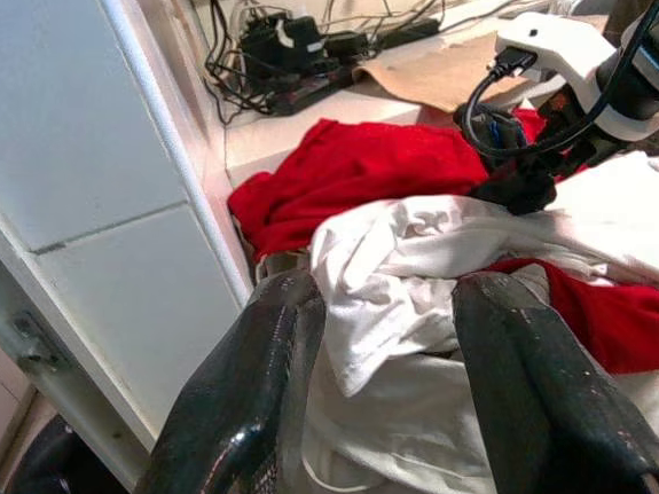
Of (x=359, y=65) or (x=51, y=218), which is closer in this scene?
(x=51, y=218)

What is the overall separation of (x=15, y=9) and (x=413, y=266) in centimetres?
28.0

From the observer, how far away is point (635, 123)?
27.2 cm

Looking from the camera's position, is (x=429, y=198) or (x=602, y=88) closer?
(x=602, y=88)

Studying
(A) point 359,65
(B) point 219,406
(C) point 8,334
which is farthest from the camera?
(A) point 359,65

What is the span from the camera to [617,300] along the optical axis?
0.963ft

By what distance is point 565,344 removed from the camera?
6.7cm

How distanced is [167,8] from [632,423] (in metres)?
0.570

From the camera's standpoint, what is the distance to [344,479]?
361 mm

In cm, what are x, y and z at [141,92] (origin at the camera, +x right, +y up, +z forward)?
(-11.7, 9.6, 29.3)

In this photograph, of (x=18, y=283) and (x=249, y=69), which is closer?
(x=18, y=283)

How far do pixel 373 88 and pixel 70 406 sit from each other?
0.587 metres

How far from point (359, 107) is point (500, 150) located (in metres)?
0.381

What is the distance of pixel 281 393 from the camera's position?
0.208 ft

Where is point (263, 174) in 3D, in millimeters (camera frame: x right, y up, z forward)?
(-67, 72, 473)

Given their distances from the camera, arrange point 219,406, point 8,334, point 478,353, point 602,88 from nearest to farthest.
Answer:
point 219,406
point 478,353
point 602,88
point 8,334

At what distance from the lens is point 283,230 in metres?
0.422

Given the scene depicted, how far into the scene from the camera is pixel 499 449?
0.243 feet

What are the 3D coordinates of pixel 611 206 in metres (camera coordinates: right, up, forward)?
(0.218, 0.031, 0.350)

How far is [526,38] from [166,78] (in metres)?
0.254

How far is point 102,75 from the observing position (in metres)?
0.283

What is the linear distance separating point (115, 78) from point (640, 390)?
15.18 inches

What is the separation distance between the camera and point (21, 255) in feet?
1.030
